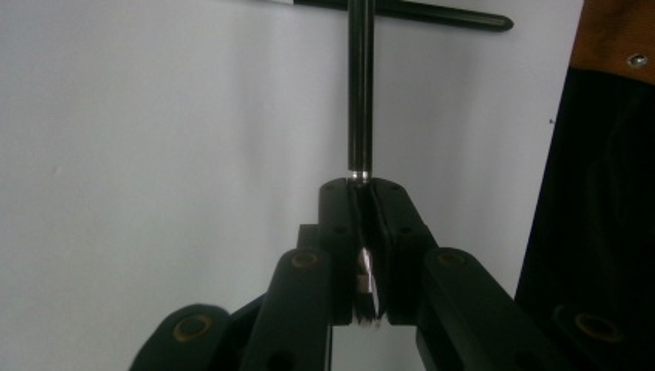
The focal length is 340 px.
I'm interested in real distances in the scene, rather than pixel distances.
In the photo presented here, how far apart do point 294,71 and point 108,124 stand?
0.083 meters

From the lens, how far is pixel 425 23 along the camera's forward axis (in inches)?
6.13

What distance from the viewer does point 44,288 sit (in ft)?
0.469

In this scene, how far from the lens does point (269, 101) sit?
15.0 cm

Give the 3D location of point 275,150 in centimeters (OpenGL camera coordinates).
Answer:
(-2.4, 1.6, -15.2)

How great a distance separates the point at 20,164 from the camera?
14.0 centimetres

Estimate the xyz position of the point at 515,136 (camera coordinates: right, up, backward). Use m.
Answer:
(0.092, 0.024, -0.163)

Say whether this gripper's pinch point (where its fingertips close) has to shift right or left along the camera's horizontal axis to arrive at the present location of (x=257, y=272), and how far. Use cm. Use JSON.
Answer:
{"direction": "left", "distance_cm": 4.2}

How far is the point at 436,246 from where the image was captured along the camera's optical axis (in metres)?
0.079

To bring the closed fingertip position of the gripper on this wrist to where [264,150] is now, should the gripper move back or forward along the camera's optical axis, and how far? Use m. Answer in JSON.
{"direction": "forward", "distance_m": 0.038}

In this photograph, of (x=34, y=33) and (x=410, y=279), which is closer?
(x=410, y=279)

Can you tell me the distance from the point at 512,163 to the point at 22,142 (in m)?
0.220

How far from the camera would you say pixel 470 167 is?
0.162 metres

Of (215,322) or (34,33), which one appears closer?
(215,322)

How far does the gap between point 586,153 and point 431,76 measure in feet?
0.419

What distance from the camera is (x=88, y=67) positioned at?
0.141 meters

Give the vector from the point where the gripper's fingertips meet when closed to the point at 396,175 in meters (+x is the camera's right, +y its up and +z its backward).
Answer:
(0.023, 0.012, -0.045)

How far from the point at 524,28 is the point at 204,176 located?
0.547 ft

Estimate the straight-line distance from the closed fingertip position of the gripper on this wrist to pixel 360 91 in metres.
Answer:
0.038

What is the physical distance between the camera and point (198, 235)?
15.0 centimetres

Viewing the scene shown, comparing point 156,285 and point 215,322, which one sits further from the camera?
point 156,285

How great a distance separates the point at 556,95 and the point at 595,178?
0.261 ft

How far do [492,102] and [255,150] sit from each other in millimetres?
115

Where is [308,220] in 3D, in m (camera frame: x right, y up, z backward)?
(-0.009, -0.016, -0.155)

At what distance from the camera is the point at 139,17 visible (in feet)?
0.467
